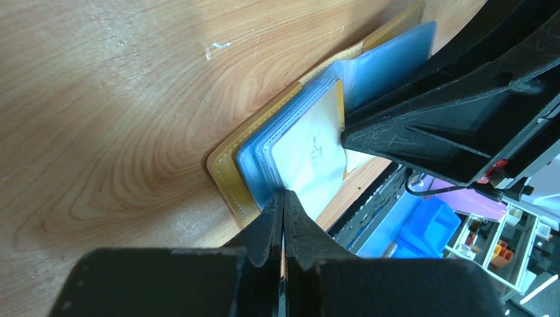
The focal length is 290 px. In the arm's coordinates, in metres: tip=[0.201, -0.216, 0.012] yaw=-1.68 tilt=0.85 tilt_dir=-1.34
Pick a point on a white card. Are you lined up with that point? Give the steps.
White card: pixel (307, 159)
Going straight down, the gripper lands at: (268, 185)
Error right in the picture ≈ 0.018 m
Error up in the picture ≈ 0.013 m
Picture right, in the arm's axes = (cos(yaw), sin(yaw)) = (cos(-1.68), sin(-1.68)) = (-0.109, -0.994)
Picture up, in the arm's axes = (-sin(yaw), cos(yaw)) = (0.994, -0.109)
Move = error right × picture right + error up × picture up = 0.018 × (-0.109, -0.994) + 0.013 × (0.994, -0.109) = (0.011, -0.019) m
Target = tip + move = (0.201, -0.216) + (0.011, -0.019) = (0.212, -0.235) m
Length of the move = √(0.011² + (-0.019)²) = 0.022 m
Lined up (within 0.02 m)? 0.022 ≥ 0.02, so no
